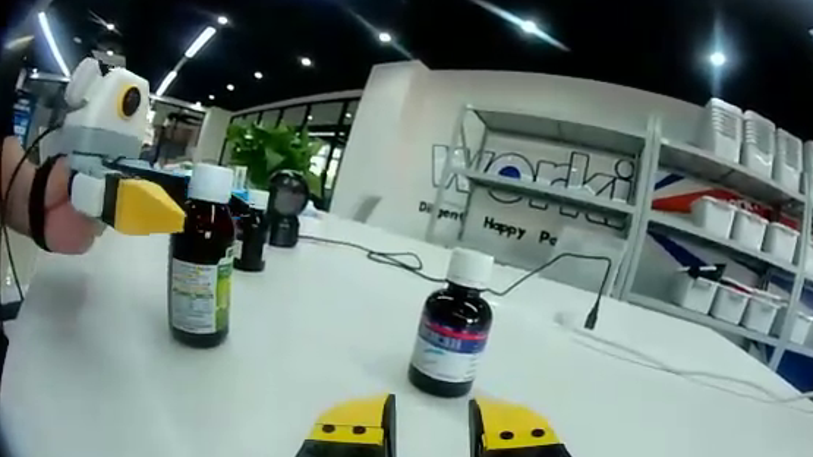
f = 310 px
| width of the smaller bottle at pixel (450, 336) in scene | 4.6 cm. |
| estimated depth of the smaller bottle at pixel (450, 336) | 18.7 cm. |
